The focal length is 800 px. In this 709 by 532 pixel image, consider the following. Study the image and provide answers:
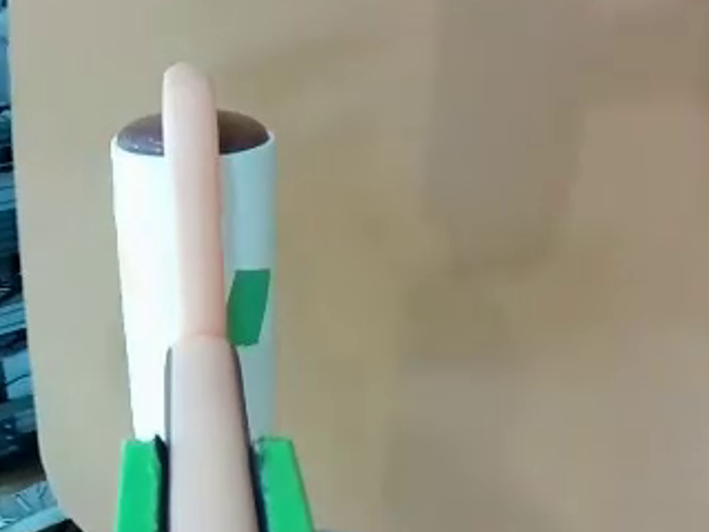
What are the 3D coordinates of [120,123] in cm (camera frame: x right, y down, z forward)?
(-14.0, -8.8, 47.0)

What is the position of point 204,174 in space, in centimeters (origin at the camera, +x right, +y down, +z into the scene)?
(-3.2, -2.0, 17.0)

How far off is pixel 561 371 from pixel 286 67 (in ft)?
0.59

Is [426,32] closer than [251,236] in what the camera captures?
No

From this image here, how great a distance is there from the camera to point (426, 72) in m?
0.30

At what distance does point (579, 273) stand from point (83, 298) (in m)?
0.39

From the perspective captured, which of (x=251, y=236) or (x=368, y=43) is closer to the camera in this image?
(x=251, y=236)

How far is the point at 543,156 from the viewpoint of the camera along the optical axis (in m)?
0.28

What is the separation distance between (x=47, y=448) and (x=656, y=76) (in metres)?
0.60

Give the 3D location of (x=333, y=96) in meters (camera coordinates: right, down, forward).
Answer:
(-0.008, -0.073, 0.342)

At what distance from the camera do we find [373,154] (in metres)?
0.33

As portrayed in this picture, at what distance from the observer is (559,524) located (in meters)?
0.29

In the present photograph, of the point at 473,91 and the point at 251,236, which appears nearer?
the point at 251,236

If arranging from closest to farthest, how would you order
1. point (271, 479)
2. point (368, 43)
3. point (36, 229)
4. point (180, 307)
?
point (271, 479) → point (180, 307) → point (368, 43) → point (36, 229)

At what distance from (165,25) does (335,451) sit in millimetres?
243

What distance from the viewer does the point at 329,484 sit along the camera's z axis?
39.2cm

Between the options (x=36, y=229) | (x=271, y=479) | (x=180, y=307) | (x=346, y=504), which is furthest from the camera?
(x=36, y=229)

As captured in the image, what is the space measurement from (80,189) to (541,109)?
1.157 feet

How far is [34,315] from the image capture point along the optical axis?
24.57 inches

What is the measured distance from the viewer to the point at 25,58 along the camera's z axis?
552mm

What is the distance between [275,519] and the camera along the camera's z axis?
5.07 inches

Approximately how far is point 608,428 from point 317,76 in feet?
0.62

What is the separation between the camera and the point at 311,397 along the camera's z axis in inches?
15.29
